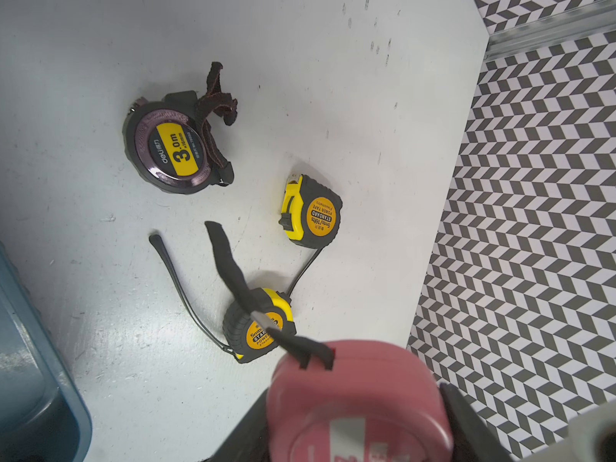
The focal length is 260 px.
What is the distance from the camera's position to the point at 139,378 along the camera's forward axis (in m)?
0.265

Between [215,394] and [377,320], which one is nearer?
[215,394]

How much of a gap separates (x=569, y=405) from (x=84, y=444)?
2.213 ft

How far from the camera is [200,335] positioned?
0.959 ft

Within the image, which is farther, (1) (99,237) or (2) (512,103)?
(2) (512,103)

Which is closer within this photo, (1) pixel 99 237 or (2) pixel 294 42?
(1) pixel 99 237

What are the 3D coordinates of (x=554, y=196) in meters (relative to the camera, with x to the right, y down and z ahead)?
(0.467, -0.062, 0.434)

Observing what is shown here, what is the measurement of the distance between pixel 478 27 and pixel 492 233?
0.410 m

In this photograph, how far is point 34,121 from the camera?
0.200 m

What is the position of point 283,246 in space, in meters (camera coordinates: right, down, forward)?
(-0.028, 0.020, 0.334)

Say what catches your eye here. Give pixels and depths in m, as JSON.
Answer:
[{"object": "pink tape measure", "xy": [356, 400], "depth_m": 0.064}]

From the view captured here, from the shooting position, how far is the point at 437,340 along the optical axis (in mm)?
594

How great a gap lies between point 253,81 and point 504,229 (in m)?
0.533

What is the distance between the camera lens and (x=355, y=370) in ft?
0.228

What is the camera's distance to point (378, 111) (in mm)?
389

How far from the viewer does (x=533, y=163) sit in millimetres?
465

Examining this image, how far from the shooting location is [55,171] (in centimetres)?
20.9

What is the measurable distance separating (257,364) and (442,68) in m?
0.575
